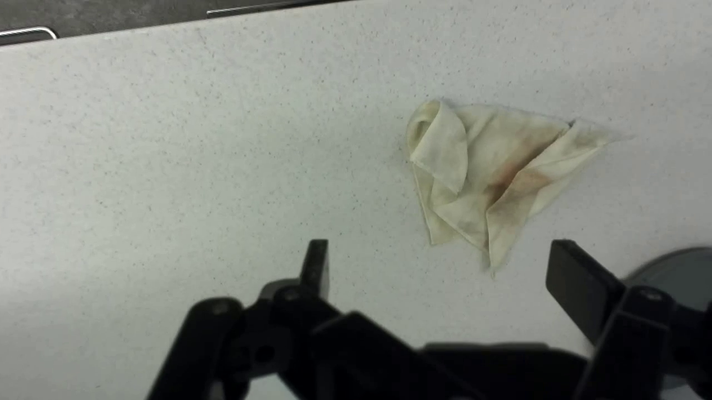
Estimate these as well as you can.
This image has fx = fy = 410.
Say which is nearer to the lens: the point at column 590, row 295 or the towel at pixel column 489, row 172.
The point at column 590, row 295.
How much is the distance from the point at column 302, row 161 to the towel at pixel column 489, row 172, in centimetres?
21.9 centimetres.
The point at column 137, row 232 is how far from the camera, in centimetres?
47.1 centimetres.
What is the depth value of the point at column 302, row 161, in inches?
17.9 inches.
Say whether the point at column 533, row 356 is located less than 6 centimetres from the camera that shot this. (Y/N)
N.
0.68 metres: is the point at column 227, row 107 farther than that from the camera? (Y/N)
N.
